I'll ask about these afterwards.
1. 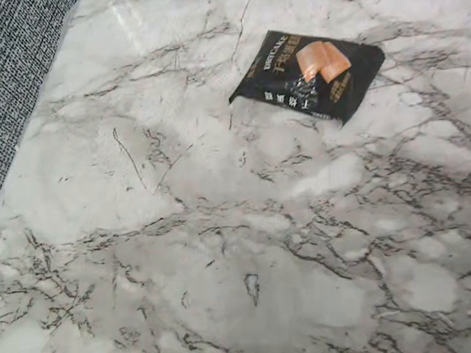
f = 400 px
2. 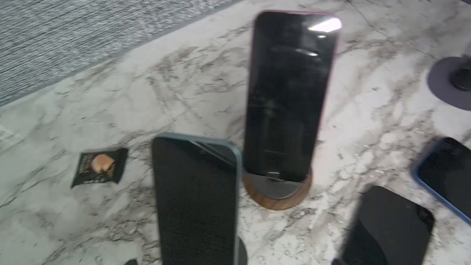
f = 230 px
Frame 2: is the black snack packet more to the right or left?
Left
